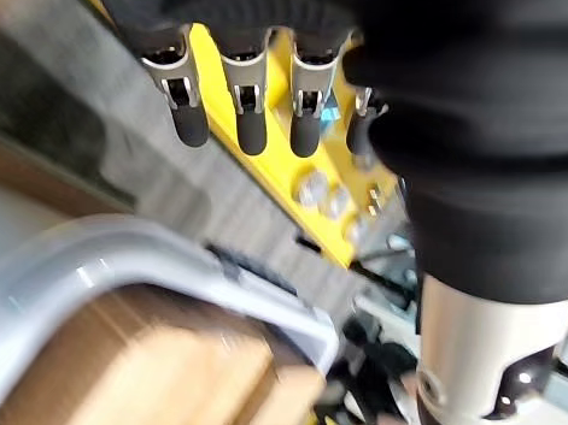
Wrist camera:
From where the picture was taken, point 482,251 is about 7.7 cm away.
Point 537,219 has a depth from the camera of 6.7 cm.
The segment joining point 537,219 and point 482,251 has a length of 1.3 cm.
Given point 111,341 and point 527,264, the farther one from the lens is point 111,341.
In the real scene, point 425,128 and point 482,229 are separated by 2.5 cm, point to point.
